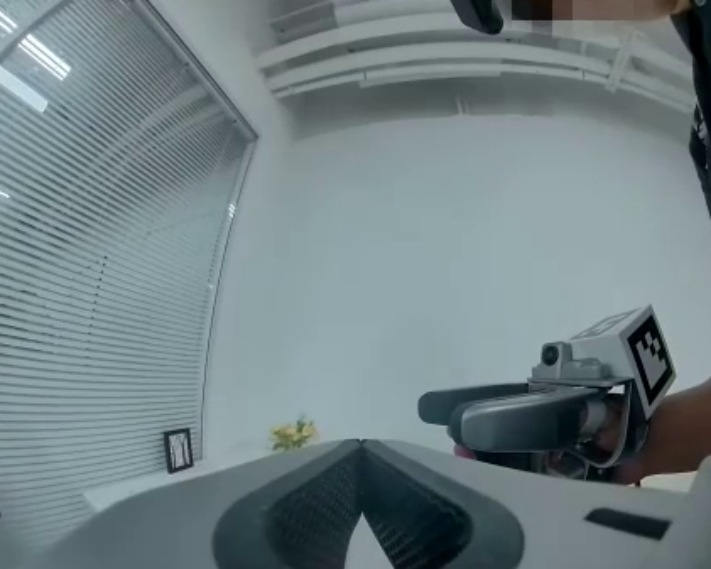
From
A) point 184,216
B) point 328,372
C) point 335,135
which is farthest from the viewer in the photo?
point 335,135

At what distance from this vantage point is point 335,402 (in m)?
1.09

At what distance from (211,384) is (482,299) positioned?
1.25m

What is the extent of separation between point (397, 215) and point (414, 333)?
607mm

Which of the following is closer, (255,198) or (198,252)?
(198,252)

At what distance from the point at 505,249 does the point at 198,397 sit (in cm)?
154.2

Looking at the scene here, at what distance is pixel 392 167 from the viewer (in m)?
1.38

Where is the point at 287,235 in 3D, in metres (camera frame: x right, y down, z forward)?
(-0.381, -0.280, 1.423)

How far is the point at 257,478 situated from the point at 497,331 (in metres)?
1.15

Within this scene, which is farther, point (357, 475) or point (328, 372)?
point (328, 372)

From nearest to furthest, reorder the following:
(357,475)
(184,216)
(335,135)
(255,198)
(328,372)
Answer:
(357,475) < (184,216) < (328,372) < (255,198) < (335,135)

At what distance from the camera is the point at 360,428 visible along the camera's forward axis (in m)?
1.03

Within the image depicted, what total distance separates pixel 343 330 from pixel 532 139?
1.55 metres

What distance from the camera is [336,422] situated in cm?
106.0

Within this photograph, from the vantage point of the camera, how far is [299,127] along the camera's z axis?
1691 mm

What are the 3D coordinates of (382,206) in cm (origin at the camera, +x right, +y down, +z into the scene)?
(13.9, -41.1, 132.1)

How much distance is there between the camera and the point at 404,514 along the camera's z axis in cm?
6.5

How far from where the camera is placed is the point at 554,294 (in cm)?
97.6

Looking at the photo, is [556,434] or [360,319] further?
[360,319]

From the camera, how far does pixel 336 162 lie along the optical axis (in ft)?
4.90

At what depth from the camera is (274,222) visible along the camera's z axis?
1.47 meters

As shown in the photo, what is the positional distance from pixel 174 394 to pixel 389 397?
0.89 meters

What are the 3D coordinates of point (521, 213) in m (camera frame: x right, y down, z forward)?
(0.818, -0.374, 1.125)
